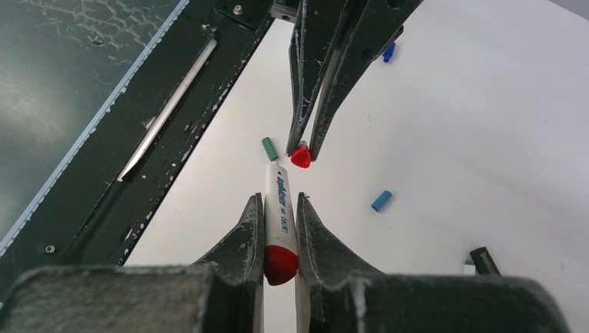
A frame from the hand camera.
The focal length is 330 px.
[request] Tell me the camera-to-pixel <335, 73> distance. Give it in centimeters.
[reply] 18.2
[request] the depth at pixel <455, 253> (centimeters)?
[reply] 44.5
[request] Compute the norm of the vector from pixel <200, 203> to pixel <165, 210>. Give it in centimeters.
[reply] 4.2
